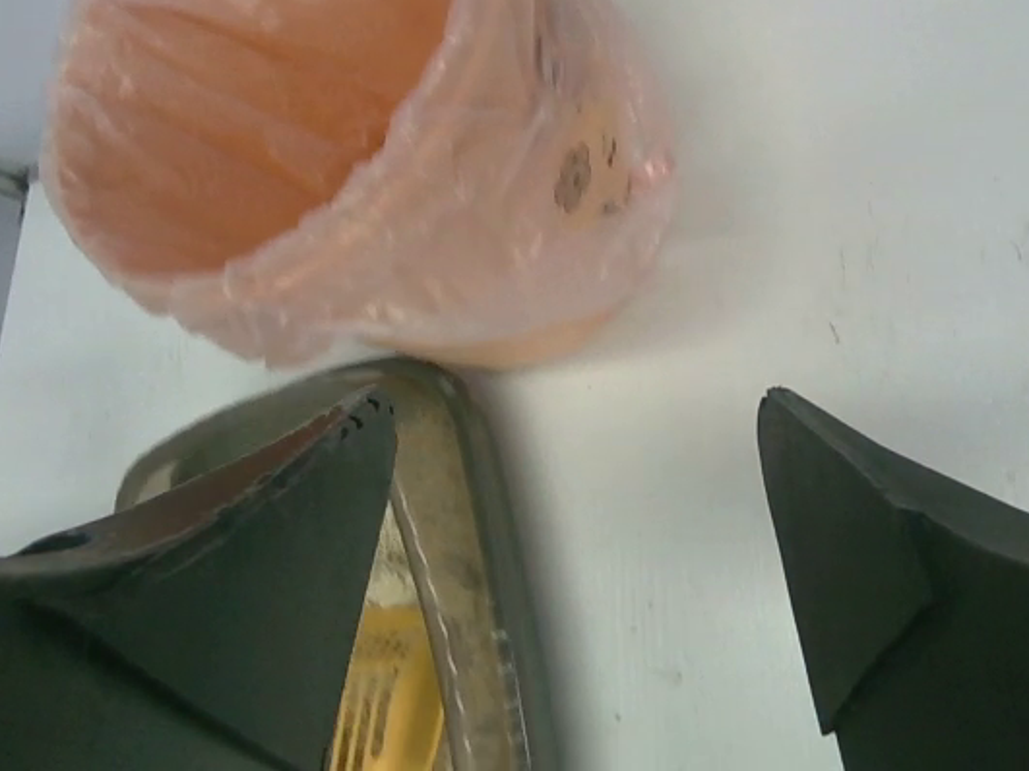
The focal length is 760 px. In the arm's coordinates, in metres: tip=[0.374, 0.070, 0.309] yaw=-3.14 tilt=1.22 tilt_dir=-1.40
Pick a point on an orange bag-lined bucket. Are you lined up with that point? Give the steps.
Orange bag-lined bucket: pixel (355, 111)
Where the gripper would land if it went straight down: (808, 490)
Gap right in the image: about -0.224 m
Gap up in the image: about 0.215 m
Image right, in the arm's axes = (cos(yaw), sin(yaw)) = (cos(-3.14), sin(-3.14)) = (-1.000, -0.002)
Image up, in the arm's axes = (-sin(yaw), cos(yaw)) = (0.002, -1.000)
Move = gap right * image right + gap up * image up = -0.224 * (-1.000, -0.002) + 0.215 * (0.002, -1.000) = (0.224, -0.215) m
New position = tip + move = (0.374, 0.070) + (0.224, -0.215) = (0.598, -0.145) m
Distance to move = sqrt(0.224^2 + (-0.215)^2) = 0.310 m
Lined up (within 0.02 m)? 0.310 >= 0.02, so no
